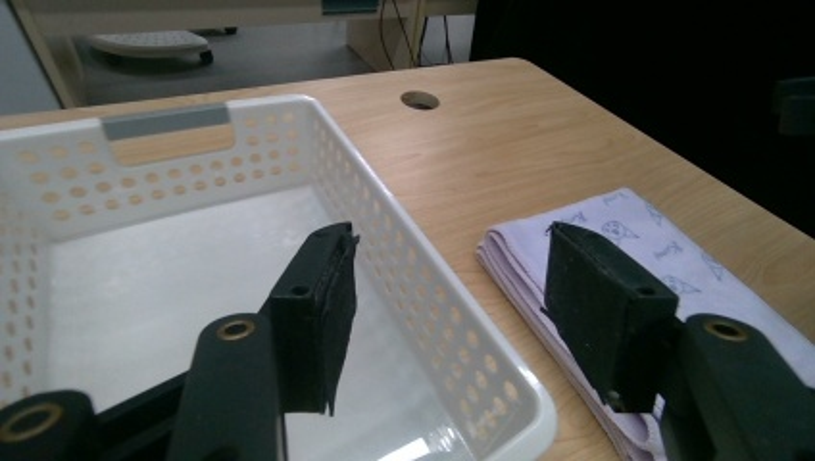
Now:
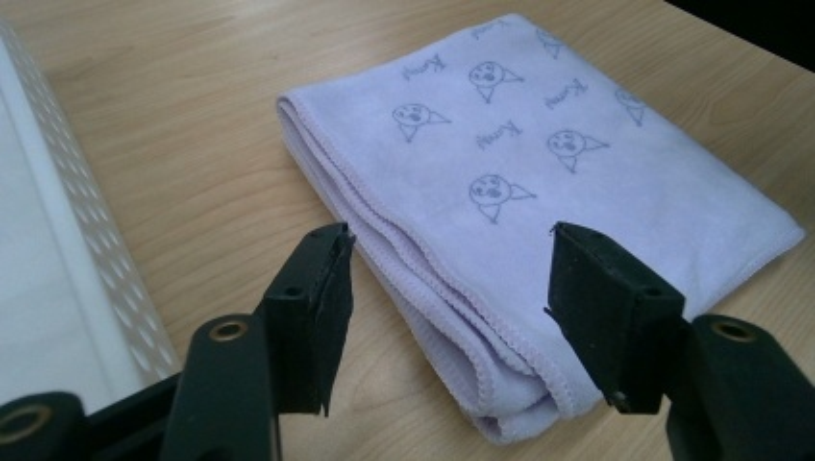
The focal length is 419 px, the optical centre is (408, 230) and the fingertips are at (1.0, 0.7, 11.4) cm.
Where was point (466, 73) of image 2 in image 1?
[600, 227]
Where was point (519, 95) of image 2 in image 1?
[636, 247]
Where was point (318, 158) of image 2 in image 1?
[519, 273]
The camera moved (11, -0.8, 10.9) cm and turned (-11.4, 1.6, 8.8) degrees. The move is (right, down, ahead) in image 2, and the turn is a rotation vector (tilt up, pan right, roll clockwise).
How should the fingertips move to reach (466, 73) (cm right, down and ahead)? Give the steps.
Same point in image 1: (600, 227)
Lens distortion: small
With the camera's turn undone = (600, 227) rotated by (11.4, -1.6, -8.8) degrees = (582, 114)
Parallax in x = 582 − 466 = 116 px
Pixels from centre = 582 − 408 = 174 px
Depth = (focal length × move right − pixels from centre × move ahead) ÷ parallax = (419 × 11 − 174 × 10.9) ÷ 116 = (4609 − 1896.6) ÷ 116 = 2712.4 ÷ 116 = 23.4 cm
Right of the camera = (x − centre x) × depth ÷ focal length = (466 − 408) × 23.4 ÷ 419 = 3.2 cm
Down from the camera = (y − centre y) × depth ÷ focal length = (73 − 230) × 23.4 ÷ 419 = -8.8 cm
Offset = (right, down, depth) − fingertips = (3.2, -8.8, 23.4) − (1.0, 0.7, 11.4) = (2.2, -9.5, 12.0) cm
Between the fingers? no
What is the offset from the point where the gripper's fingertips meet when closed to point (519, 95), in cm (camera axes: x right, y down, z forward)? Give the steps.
Same point in image 1: (636, 247)
Lens distortion: small
With the camera's turn undone = (636, 247) rotated by (11.4, -1.6, -8.8) degrees = (619, 129)
Parallax in x = 619 − 519 = 100 px
Pixels from centre = 619 − 408 = 211 px
Depth = (focal length × move right − pixels from centre × move ahead) ÷ parallax = (419 × 11 − 211 × 10.9) ÷ 100 = (4609 − 2299.9) ÷ 100 = 2309.1 ÷ 100 = 23.1 cm
Right of the camera = (x − centre x) × depth ÷ focal length = (519 − 408) × 23.1 ÷ 419 = 6.1 cm
Down from the camera = (y − centre y) × depth ÷ focal length = (95 − 230) × 23.1 ÷ 419 = -7.4 cm
Offset = (right, down, depth) − fingertips = (6.1, -7.4, 23.1) − (1.0, 0.7, 11.4) = (5.1, -8.1, 11.7) cm
Between the fingers? no
